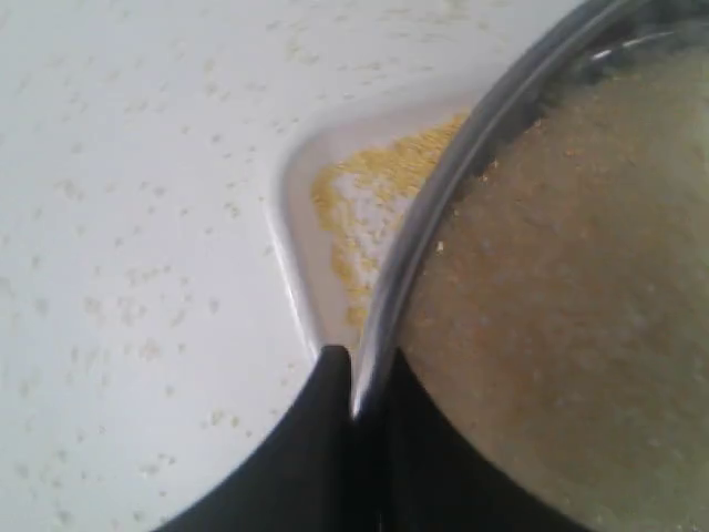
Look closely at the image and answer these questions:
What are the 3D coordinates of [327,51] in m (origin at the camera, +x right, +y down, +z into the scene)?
(-0.010, -0.073, 0.210)

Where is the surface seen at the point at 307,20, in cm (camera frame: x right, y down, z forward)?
(-1.7, -8.5, 21.1)

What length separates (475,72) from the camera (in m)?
0.21

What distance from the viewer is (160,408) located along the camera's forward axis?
0.683 ft

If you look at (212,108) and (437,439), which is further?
(212,108)

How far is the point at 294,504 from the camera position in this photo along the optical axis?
0.06 metres

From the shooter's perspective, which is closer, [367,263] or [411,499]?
[411,499]

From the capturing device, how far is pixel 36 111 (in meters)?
0.20

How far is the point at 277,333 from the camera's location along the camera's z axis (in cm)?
21.1

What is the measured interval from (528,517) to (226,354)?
0.540ft

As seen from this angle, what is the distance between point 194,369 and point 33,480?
7.1cm

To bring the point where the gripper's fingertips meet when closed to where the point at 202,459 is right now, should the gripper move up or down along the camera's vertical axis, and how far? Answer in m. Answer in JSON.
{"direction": "down", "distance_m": 0.051}

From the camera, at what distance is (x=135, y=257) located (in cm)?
20.8

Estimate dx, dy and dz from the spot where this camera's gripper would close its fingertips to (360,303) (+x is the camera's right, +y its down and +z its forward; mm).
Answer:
(1, -8, 90)

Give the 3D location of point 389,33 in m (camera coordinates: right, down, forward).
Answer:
(0.014, -0.080, 0.210)

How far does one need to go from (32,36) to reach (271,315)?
0.14 m

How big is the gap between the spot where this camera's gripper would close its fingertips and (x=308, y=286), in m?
0.09

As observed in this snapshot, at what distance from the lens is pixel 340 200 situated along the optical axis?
0.686 feet

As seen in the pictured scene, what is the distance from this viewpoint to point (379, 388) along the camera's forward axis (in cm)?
9.6

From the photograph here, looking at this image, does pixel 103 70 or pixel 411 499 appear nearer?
pixel 411 499

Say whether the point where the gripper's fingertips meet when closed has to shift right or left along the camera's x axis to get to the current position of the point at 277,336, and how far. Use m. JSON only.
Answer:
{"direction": "left", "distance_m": 0.031}

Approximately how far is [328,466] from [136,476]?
6.53 inches

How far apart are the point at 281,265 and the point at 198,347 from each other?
4.4 cm

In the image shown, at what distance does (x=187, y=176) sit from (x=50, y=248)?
0.06m

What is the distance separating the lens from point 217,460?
0.687 ft
